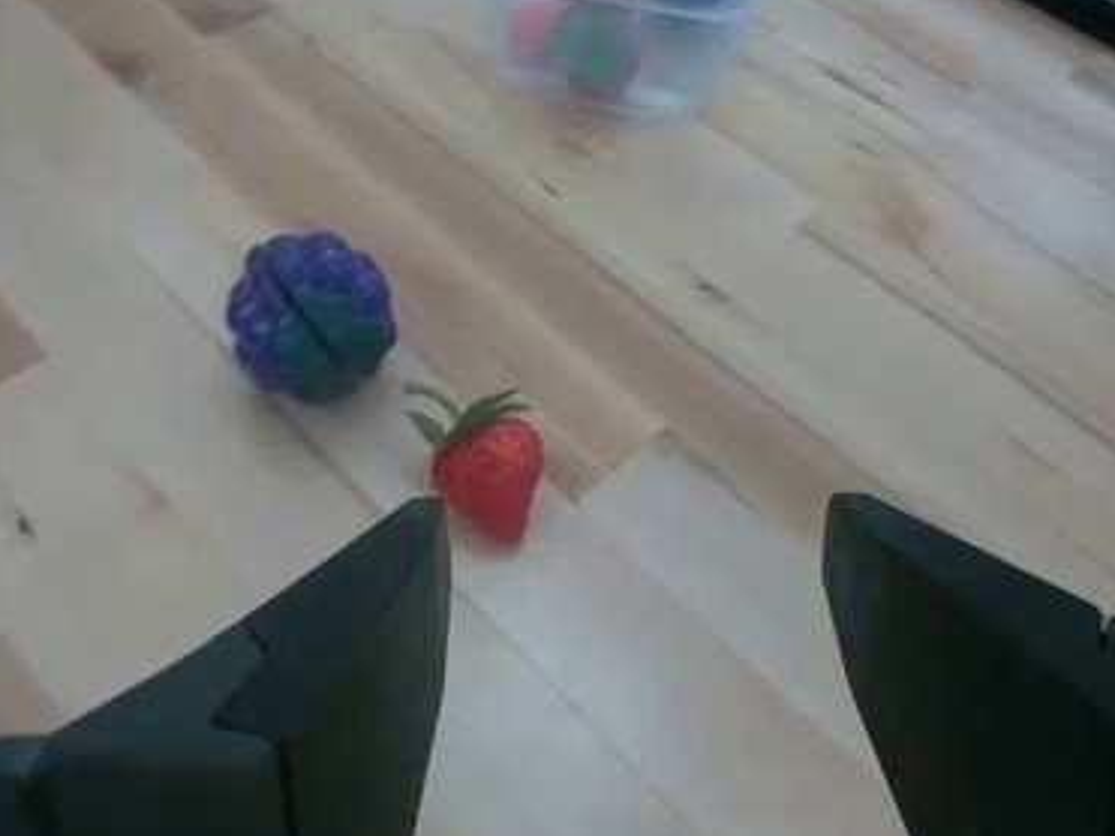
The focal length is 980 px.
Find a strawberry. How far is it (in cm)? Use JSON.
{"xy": [488, 470], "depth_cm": 26.9}
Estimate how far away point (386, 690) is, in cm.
7.8
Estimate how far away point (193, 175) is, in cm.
36.3
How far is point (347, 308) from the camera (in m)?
0.278
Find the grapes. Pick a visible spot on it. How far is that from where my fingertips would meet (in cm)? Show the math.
Where the fingertips would meet: at (641, 530), depth ≈ 10.9 cm
Grapes: at (311, 314), depth ≈ 27.4 cm
Ahead = object depth - fingertip depth = 27.4 - 10.9 = 16.5 cm
Right of the fingertips ≈ -7.6 cm
Down from the fingertips ≈ -3.2 cm
Distance = sqrt(ahead^2 + right^2 + down^2) = sqrt(16.5^2 + (-7.6)^2 + (-3.2)^2) = 18.4 cm
